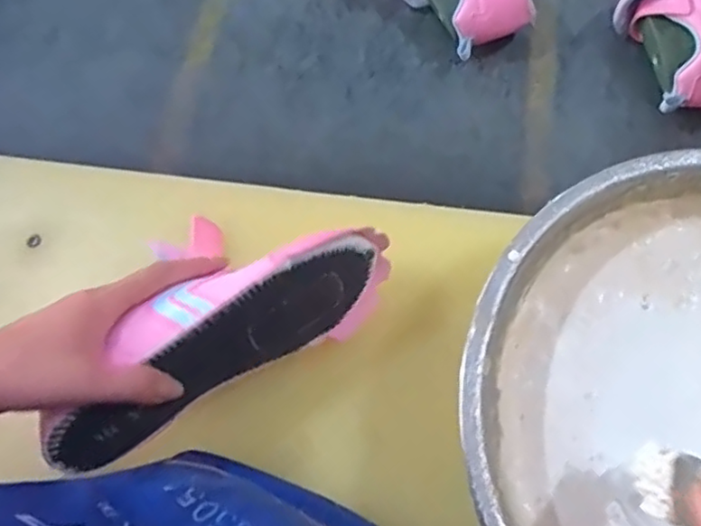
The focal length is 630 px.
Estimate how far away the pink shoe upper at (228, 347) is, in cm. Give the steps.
Endpoints: (40, 430), (387, 240)
Actual span: about 28.0 cm
Apparent span = sqrt((387 - 40)^2 + (430 - 240)^2) = 396 px
Distance from the camera = focal length * actual span / apparent span = 630 * 28.0 / 396 = 44.5 cm
